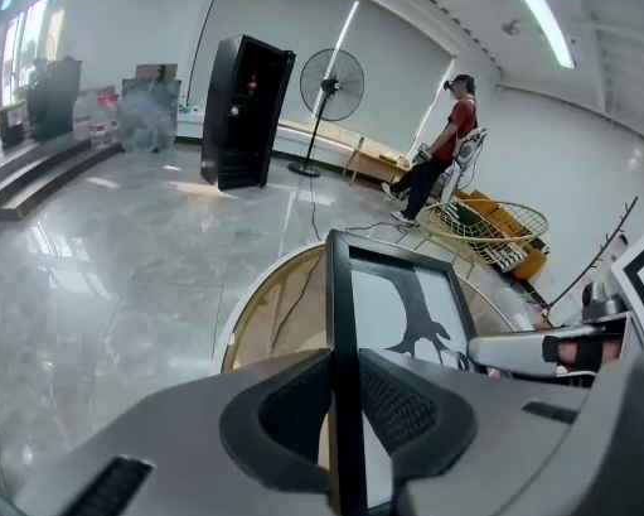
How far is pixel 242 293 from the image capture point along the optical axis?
751 millimetres

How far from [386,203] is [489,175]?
2.195 m

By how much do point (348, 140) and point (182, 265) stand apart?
114.21 inches

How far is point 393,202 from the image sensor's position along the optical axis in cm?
246.0

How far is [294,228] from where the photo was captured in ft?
4.014

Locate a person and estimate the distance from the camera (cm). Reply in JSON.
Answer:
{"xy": [446, 144], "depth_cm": 137.0}

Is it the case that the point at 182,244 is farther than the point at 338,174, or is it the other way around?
the point at 338,174

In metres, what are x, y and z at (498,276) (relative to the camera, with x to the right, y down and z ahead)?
(2.148, 0.244, 1.794)

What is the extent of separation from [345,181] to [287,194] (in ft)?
4.092

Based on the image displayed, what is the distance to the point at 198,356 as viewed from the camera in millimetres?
519

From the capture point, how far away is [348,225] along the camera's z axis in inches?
58.47

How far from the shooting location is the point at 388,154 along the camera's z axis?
9.598 ft

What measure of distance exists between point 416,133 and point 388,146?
57.3 cm

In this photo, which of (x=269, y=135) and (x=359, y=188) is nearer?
(x=269, y=135)

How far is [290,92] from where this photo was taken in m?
2.127

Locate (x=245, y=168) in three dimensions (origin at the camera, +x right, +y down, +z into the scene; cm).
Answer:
(-63.3, -72.0, 143.8)

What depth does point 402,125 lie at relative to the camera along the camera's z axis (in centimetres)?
259.7
